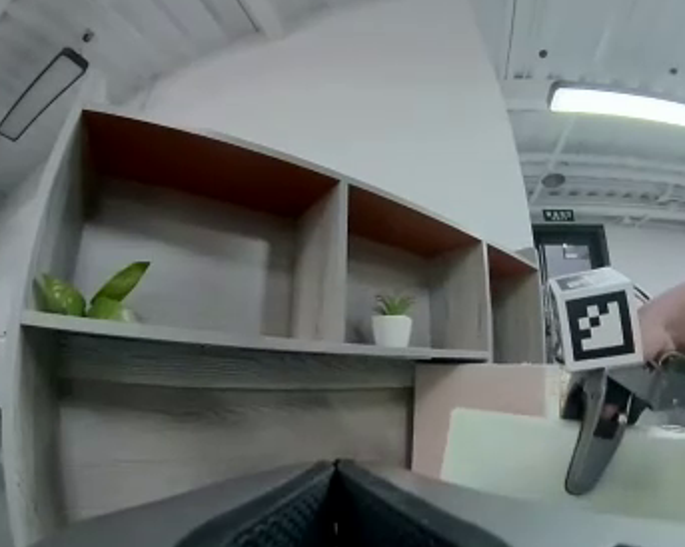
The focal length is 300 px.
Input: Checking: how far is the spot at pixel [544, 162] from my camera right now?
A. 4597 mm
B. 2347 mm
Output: B.
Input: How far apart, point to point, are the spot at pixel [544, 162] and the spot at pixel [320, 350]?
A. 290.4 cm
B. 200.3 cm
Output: A.
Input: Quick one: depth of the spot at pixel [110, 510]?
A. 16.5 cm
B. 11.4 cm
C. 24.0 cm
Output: C.
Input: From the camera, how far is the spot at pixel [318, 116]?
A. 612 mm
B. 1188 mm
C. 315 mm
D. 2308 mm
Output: B.
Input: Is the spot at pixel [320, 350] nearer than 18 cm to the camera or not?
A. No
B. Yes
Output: A.
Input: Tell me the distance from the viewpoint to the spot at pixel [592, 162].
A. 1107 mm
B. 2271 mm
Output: B.
